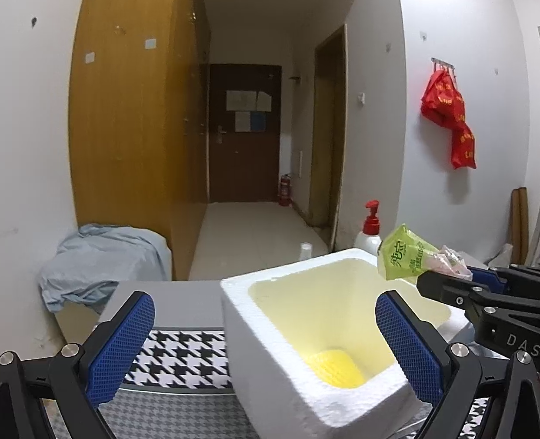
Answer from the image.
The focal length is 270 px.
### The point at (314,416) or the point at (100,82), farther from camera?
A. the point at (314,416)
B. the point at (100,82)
B

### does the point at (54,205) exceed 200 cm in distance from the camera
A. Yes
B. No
B

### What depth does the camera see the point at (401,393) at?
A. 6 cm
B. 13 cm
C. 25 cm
B

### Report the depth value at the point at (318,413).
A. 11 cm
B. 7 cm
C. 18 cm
A

